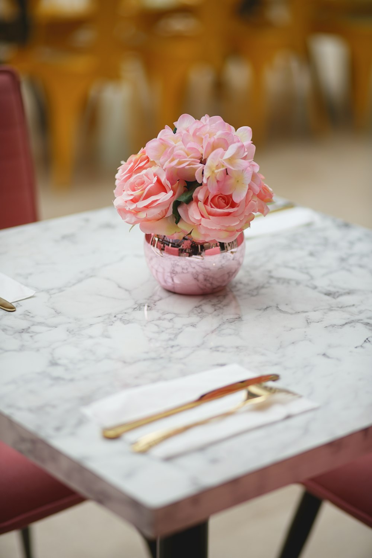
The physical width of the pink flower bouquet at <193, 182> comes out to one hundred seventy-seven millimetres.
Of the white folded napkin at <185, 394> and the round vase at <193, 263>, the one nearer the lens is the white folded napkin.
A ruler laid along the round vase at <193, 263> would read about one hundred twenty millimetres.
